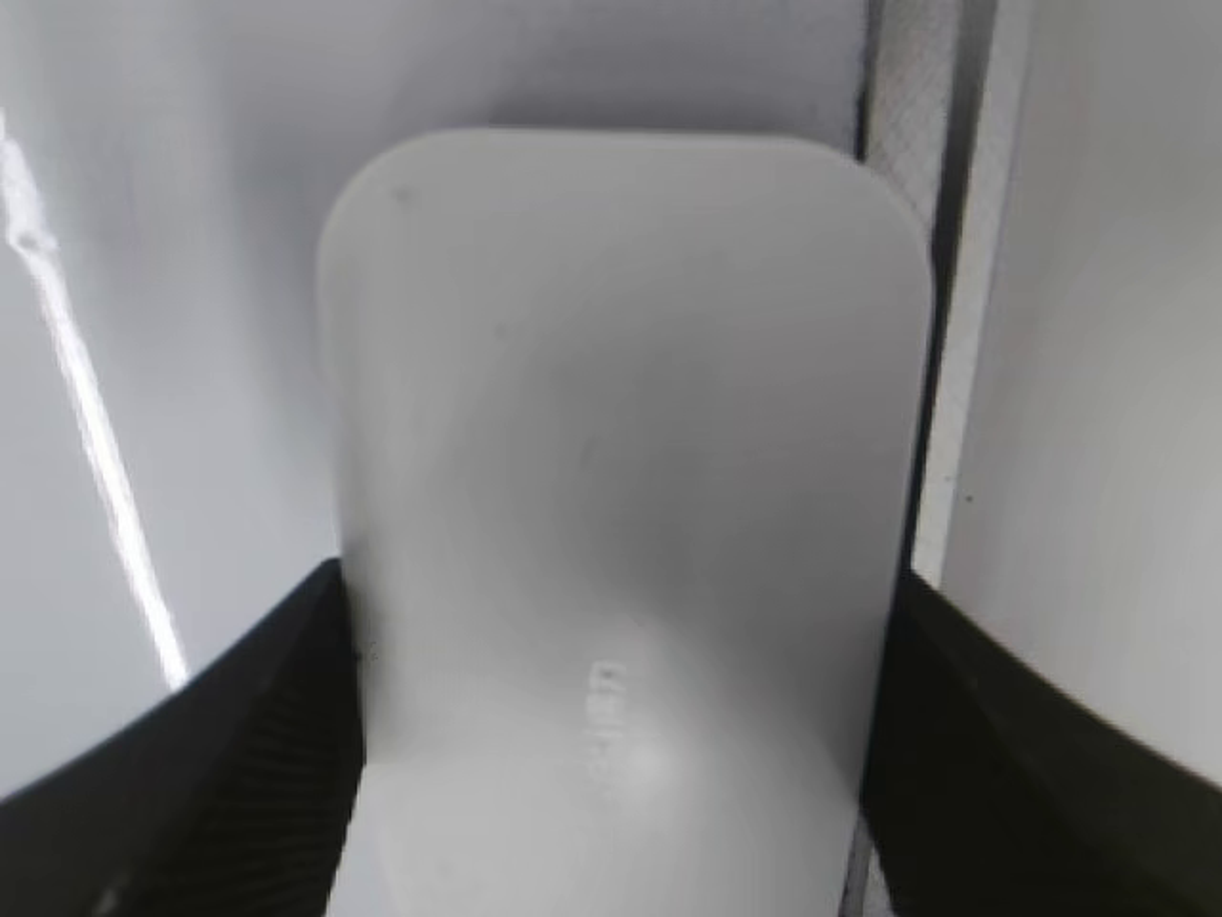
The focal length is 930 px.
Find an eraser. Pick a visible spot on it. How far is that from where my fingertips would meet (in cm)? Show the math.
Where the fingertips would meet: at (606, 620), depth ≈ 12.1 cm
Eraser: at (611, 440), depth ≈ 9.9 cm
Ahead = object depth - fingertip depth = 9.9 - 12.1 = -2.2 cm
Right of the fingertips ≈ 0.1 cm
Down from the fingertips ≈ -2.4 cm
Total distance = √(ahead² + right² + down²) = √((-2.2)² + 0.1² + (-2.4)²) = 3.3 cm
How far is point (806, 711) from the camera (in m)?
0.11
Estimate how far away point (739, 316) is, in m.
0.09
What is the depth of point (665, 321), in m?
0.09
